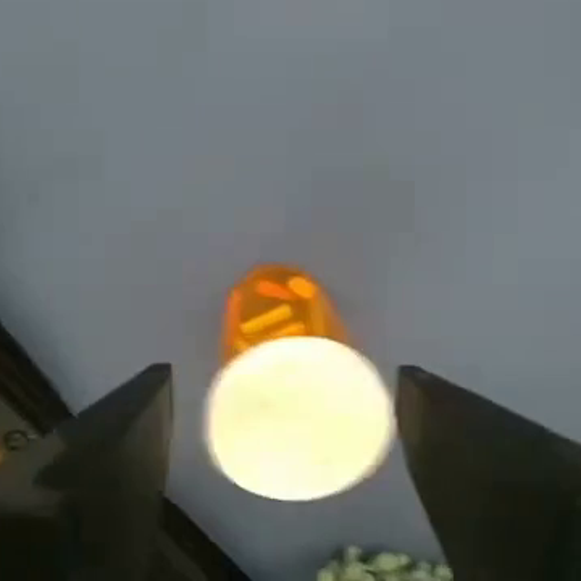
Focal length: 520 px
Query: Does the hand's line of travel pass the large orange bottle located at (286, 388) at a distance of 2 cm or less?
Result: Yep
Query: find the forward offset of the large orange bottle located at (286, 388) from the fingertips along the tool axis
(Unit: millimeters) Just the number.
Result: 12
